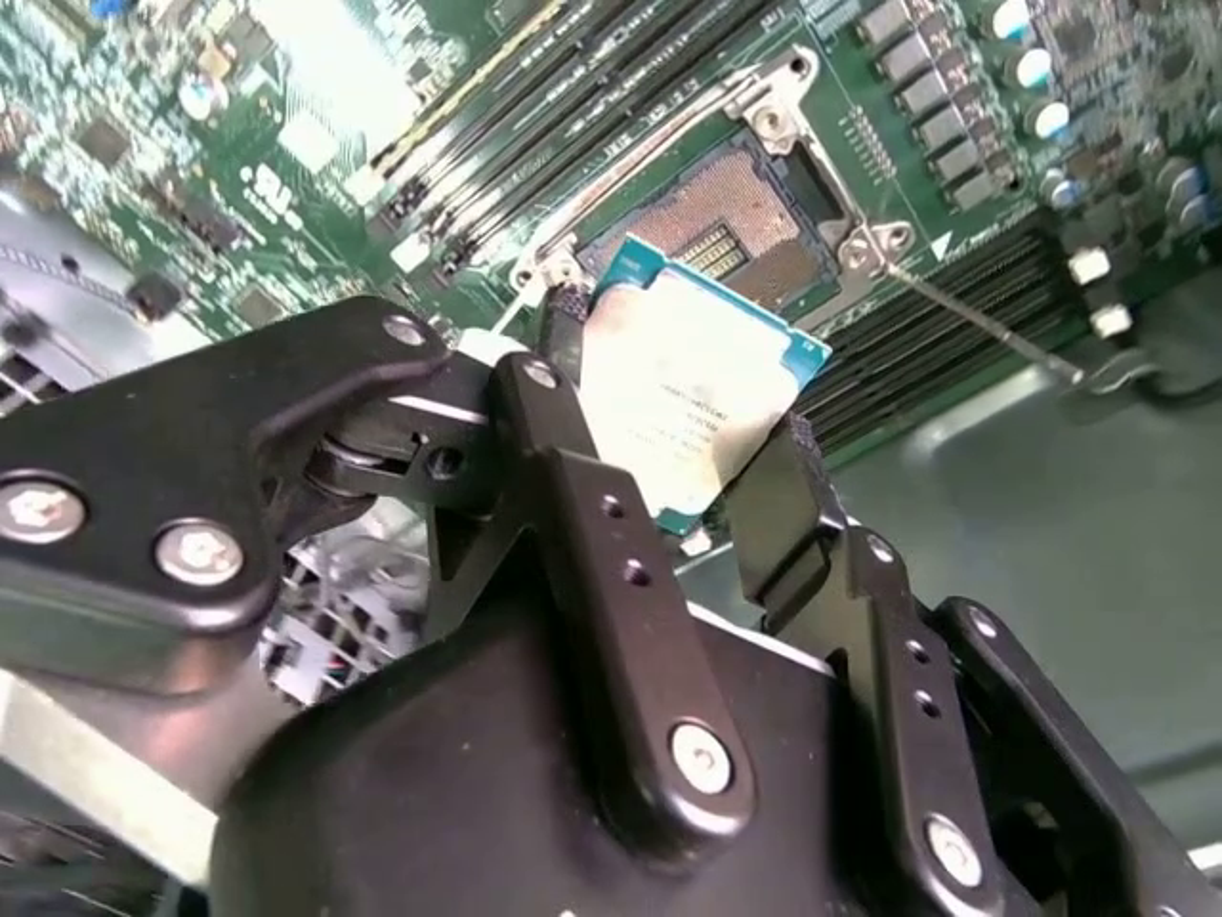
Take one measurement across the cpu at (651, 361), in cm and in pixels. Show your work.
Real size ≈ 4.3 cm
Endpoints: (591, 315), (758, 445)
Size in the image = √((758 - 591)² + (445 - 315)²) = 212 px
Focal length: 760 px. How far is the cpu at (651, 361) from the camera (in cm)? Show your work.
Depth = focal length · real size / size in the image = 760 · 4.3 / 212 = 15.4 cm
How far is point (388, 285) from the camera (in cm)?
23.1
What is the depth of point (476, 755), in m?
0.061
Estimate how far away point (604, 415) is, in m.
0.144
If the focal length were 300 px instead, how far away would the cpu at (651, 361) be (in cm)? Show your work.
Depth = focal length · real size / size in the image = 300 · 4.3 / 212 = 6.1 cm
